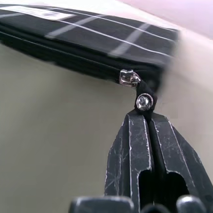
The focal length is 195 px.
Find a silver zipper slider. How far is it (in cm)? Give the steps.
Location: (129, 78)
Opposite edges: (119, 75), (140, 80)
Size in the image = √((140 − 119)² + (80 − 75)²) = 22 px
Actual size ≈ 1.1 cm
Depth = focal length × actual size / size in the image = 195 × 1.1 / 22 = 9.8 cm
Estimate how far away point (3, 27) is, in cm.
12.0
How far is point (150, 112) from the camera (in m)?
0.084
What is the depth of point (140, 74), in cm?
10.0
